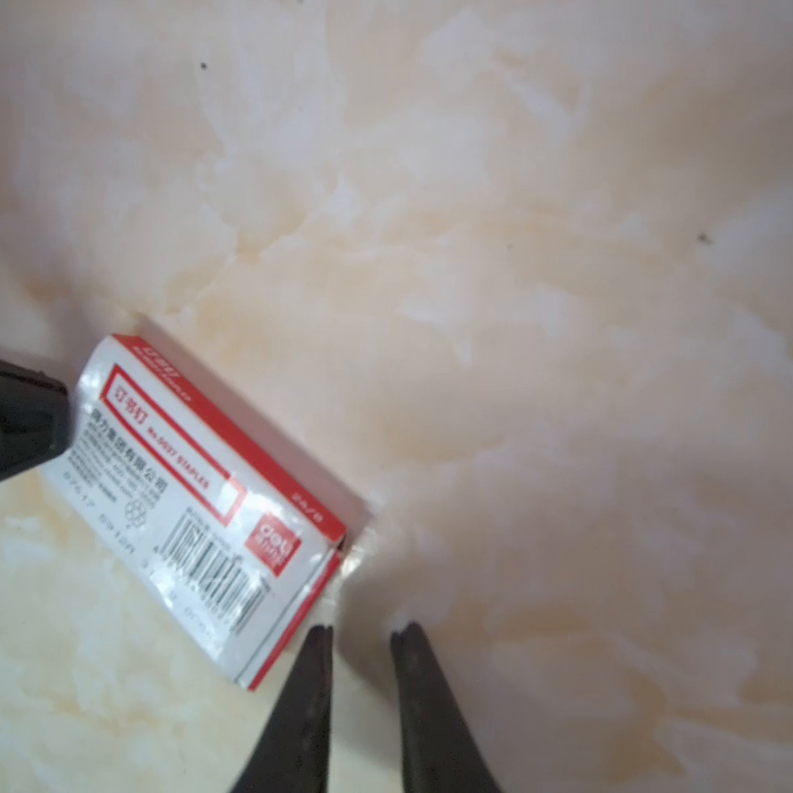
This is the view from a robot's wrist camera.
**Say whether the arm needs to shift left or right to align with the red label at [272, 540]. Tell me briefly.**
That's left.

